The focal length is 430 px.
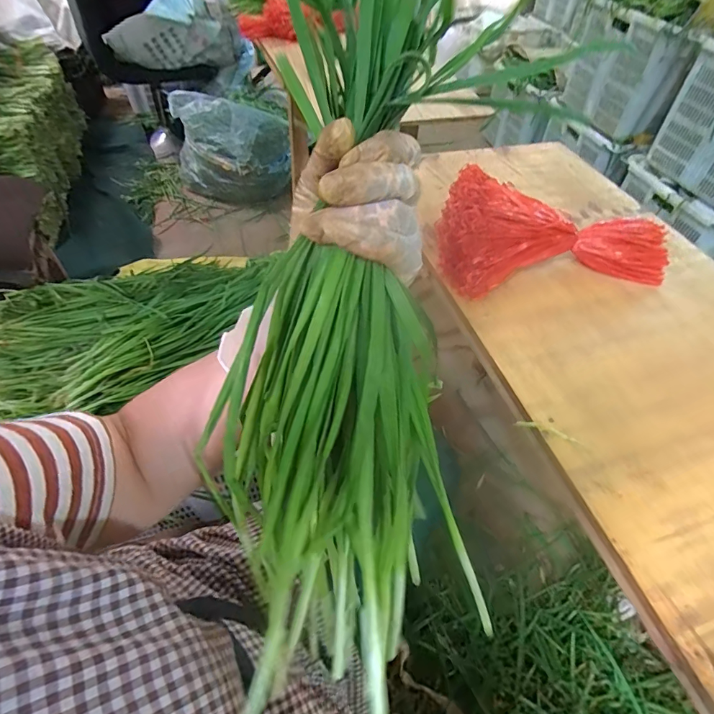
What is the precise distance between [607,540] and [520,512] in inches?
26.37

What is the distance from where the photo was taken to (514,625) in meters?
0.838

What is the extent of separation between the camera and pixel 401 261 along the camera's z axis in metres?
0.238

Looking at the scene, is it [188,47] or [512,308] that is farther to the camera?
[188,47]

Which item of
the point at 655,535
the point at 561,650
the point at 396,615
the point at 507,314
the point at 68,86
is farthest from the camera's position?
the point at 68,86

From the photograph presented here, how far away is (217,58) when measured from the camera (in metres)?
1.826

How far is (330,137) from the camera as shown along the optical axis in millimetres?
219

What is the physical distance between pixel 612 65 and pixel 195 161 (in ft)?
5.291

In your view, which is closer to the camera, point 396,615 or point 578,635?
point 396,615

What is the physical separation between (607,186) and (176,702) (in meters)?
0.958

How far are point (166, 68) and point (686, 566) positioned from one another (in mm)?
2181

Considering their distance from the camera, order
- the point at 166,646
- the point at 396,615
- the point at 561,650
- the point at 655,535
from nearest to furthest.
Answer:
the point at 166,646, the point at 396,615, the point at 655,535, the point at 561,650

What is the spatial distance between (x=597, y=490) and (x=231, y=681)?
35.8 centimetres

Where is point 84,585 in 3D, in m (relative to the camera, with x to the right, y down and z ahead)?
(-0.133, 0.111, 0.207)

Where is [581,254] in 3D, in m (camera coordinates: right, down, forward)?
(0.332, -0.152, 0.628)

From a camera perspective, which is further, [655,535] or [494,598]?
[494,598]

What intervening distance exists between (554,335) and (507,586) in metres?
0.618

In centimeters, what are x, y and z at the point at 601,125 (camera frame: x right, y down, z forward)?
(95.4, -90.3, 165.9)

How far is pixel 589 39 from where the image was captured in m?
1.623

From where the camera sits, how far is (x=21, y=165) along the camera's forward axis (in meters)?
1.372

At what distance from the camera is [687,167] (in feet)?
4.457

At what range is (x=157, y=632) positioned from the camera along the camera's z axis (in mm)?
221

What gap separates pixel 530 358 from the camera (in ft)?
1.721
